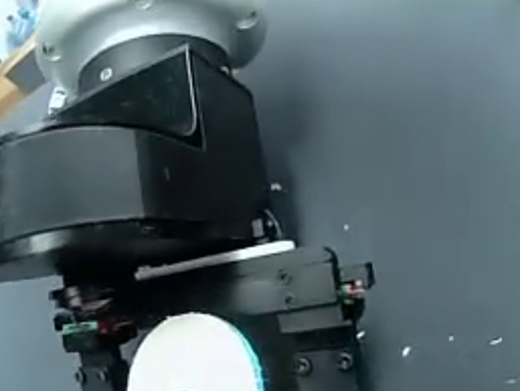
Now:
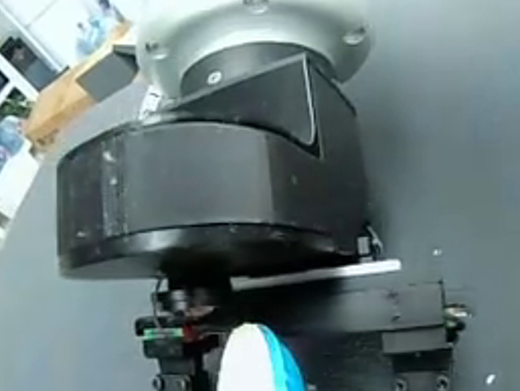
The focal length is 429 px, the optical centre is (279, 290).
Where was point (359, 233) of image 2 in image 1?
[253, 217]
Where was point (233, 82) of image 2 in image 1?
[122, 77]
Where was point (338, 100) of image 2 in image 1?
[230, 86]
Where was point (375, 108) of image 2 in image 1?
[285, 86]
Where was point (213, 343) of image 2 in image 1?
[130, 333]
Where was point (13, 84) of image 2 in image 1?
out of view
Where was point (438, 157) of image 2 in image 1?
[348, 132]
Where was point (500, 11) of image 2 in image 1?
out of view
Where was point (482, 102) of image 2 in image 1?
[395, 74]
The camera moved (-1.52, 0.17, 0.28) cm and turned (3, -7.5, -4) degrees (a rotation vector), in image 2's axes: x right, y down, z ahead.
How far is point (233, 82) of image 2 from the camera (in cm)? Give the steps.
Match in image 1: (122, 77)
Lens distortion: too large to triangulate
Depth ≈ 12.5 cm
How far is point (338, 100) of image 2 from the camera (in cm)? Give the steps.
Match in image 1: (230, 86)
Lens distortion: too large to triangulate
Depth ≈ 13.5 cm
